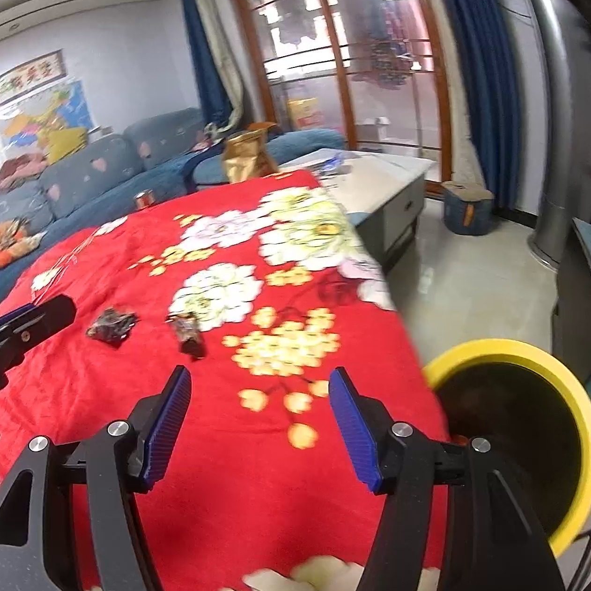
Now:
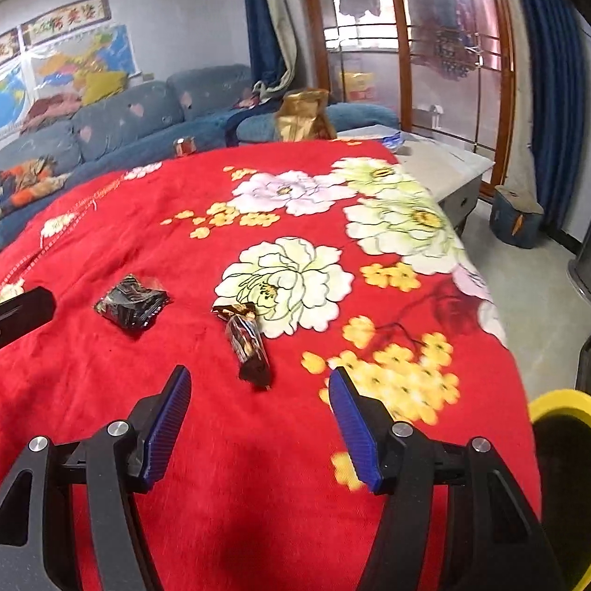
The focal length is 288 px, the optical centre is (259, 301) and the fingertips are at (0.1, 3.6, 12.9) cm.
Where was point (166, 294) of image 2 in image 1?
[136, 315]
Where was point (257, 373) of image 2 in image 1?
[192, 350]
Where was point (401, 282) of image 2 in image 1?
[296, 279]
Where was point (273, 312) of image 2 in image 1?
[207, 315]
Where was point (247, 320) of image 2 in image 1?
[189, 322]
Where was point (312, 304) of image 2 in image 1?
[232, 305]
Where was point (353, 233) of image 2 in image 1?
[264, 253]
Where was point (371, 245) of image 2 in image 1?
[277, 258]
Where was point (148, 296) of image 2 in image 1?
[123, 317]
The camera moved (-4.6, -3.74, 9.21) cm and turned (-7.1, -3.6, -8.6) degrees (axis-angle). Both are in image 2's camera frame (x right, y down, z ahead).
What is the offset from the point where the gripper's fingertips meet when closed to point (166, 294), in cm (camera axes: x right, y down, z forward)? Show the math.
In image 1: (136, 315)
Lens distortion: small
Corrected for the turn = (136, 315) rotated by (7.1, 3.6, 8.6) degrees = (158, 263)
Shift in y = 263 - 294 = -31 px
Pixels from centre = 263 - 301 = -38 px
Depth = (focal length * move down - pixels from centre * move ahead) / shift = (288 * (-3.74) - (-38) * 9.21) / (-31) = (-1077.12 - (-349.98)) / (-31) = -727.14 / (-31) = 23.5 cm
Right of the camera ~ -7.9 cm
Down from the camera ~ -0.6 cm
From the fingertips = (right, down, depth) - fingertips = (-7.9, -0.6, 23.5) - (0.1, 3.6, 12.9) = (-8.0, -4.2, 10.6) cm
Would the fingertips close on that exact spot? no
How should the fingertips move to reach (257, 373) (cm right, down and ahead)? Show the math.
In image 1: (192, 350)
Lens distortion: small
Corrected for the turn = (192, 350) rotated by (7.1, 3.6, 8.6) degrees = (208, 305)
Shift in y = 305 - 373 = -68 px
Pixels from centre = 305 - 301 = 4 px
Depth = (focal length * move down - pixels from centre * move ahead) / shift = (288 * (-3.74) - 4 * 9.21) / (-68) = (-1077.12 - 36.84) / (-68) = -1113.96 / (-68) = 16.4 cm
Right of the camera = (x - centre x) * depth / focal length = (257 - 259) * 16.4 / 288 = -0.1 cm
Down from the camera = (y - centre y) * depth / focal length = (373 - 301) * 16.4 / 288 = 4.1 cm
From the fingertips = (right, down, depth) - fingertips = (-0.1, 4.1, 16.4) - (0.1, 3.6, 12.9) = (-0.2, 0.5, 3.5) cm
Would the fingertips close on that exact spot? no
